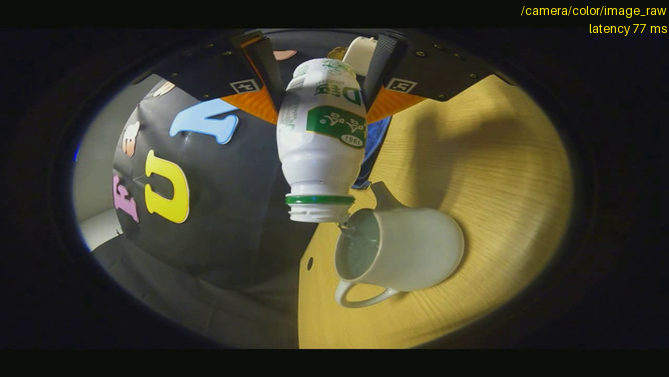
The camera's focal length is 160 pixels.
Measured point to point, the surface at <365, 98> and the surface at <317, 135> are 0.063m apart.
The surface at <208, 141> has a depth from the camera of 0.368m.
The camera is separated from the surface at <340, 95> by 0.092m.
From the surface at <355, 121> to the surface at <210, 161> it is 0.501m.
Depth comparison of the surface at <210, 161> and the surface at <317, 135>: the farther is the surface at <210, 161>.
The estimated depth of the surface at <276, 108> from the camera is 0.107m.
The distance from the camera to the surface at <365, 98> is 0.110m.
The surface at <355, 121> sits 0.093m from the camera.
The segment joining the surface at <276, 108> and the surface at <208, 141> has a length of 0.453m.
